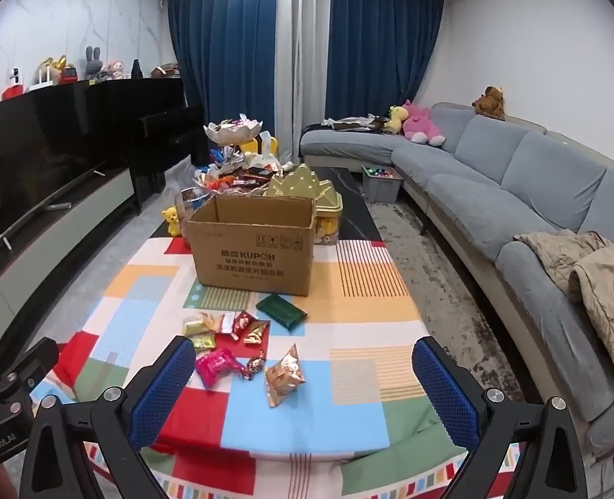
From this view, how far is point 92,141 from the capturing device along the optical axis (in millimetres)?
1354

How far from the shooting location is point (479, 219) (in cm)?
90.3

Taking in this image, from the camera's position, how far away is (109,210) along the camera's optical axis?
139.5 centimetres

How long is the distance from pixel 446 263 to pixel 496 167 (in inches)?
33.49

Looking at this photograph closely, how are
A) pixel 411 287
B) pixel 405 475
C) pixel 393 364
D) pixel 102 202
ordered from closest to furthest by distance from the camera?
pixel 405 475 → pixel 393 364 → pixel 411 287 → pixel 102 202

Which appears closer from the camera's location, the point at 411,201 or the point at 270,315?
the point at 270,315

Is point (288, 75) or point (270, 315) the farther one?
point (288, 75)

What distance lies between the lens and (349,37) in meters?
2.123

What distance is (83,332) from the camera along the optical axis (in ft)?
1.278

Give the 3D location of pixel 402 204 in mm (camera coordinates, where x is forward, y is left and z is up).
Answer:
(1931, -727, 346)

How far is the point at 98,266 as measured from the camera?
4.016 ft

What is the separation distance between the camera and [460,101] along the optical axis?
6.866 feet

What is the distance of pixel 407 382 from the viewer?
0.358m

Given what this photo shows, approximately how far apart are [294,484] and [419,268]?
1196mm

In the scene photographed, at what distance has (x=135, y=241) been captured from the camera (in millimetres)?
1451

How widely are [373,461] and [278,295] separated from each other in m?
0.351

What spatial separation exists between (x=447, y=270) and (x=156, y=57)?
345.4 centimetres

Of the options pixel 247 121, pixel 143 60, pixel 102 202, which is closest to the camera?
pixel 247 121

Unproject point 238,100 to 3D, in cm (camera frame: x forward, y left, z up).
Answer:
(243.6, 71.5, 158.0)

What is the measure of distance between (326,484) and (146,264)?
2.049 ft

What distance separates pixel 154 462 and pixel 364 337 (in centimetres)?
41.9

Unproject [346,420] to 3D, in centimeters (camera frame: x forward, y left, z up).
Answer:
(31.0, -5.5, -23.5)

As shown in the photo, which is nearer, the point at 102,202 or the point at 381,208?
the point at 102,202
